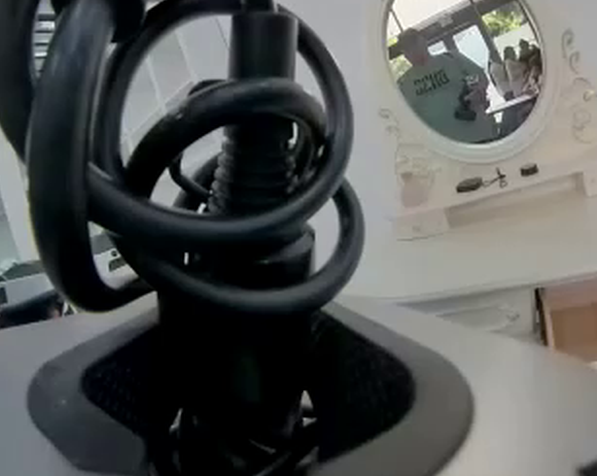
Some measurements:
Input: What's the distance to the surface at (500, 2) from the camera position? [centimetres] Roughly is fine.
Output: 61 centimeters
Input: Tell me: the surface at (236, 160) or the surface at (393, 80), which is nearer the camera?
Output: the surface at (236, 160)
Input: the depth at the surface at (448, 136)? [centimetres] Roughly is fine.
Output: 87 centimeters
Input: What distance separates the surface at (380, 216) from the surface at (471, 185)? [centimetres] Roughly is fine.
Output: 36 centimeters
